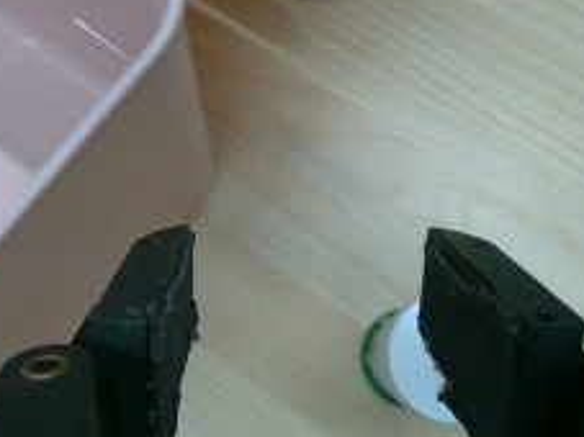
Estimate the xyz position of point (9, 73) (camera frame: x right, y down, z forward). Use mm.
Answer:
(-130, -67, 249)

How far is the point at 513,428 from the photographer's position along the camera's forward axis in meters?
0.074

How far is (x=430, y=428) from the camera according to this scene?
0.732 ft

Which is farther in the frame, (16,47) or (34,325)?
(16,47)

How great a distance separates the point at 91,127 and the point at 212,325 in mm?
132

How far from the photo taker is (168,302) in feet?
0.251

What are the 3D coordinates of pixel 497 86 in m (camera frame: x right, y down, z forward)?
(0.093, -0.060, 0.261)

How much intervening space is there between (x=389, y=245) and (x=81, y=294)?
0.129 meters

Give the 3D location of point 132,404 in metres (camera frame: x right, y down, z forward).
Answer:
(-0.021, 0.025, 0.072)

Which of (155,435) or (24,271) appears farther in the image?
(24,271)

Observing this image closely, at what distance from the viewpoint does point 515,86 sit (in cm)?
26.1

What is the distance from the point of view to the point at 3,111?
0.805 ft

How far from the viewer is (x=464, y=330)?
8.4 cm

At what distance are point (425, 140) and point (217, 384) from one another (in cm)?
13.9

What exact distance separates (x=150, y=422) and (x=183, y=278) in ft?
0.073

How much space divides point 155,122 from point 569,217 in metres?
0.188

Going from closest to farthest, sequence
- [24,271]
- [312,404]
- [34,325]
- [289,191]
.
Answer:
[24,271], [34,325], [312,404], [289,191]

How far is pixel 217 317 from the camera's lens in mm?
230

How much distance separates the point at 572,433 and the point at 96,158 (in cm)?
10.2

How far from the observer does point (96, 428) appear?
5.6 centimetres

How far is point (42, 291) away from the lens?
14.1cm

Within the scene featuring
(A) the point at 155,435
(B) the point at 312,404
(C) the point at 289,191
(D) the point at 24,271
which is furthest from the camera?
(C) the point at 289,191

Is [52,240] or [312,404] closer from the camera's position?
[52,240]
